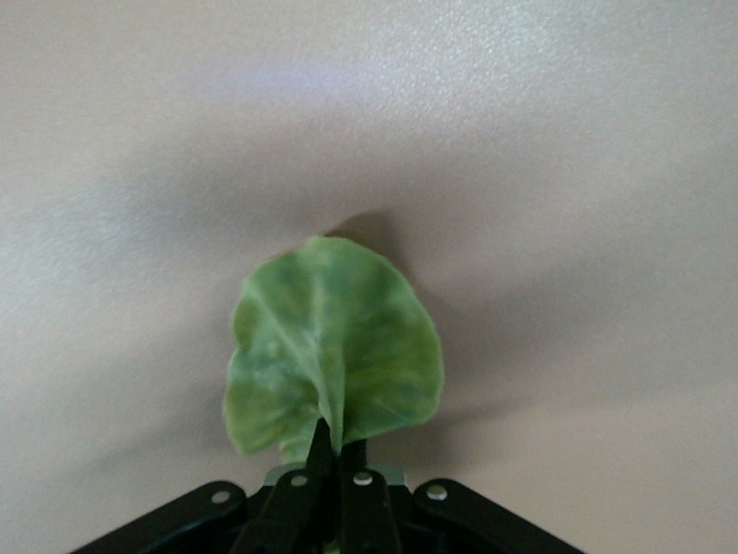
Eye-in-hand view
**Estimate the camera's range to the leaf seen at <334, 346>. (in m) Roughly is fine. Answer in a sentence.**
The camera is separated from the leaf seen at <334, 346> by 0.14 metres.

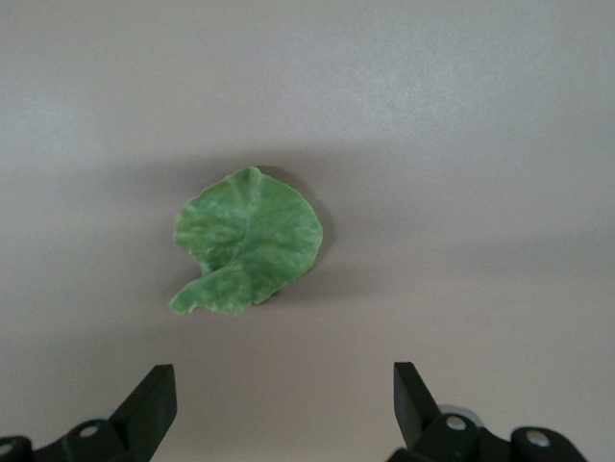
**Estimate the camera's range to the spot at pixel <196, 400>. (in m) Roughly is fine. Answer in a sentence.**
The camera is separated from the spot at pixel <196, 400> by 0.35 metres.

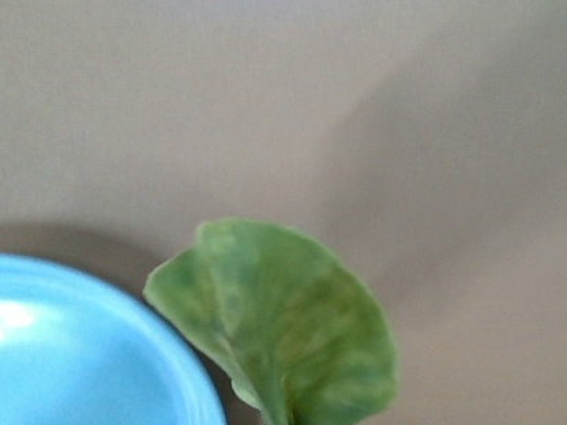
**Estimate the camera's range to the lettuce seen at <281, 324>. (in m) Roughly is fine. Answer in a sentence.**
The camera is separated from the lettuce seen at <281, 324> by 0.15 metres.

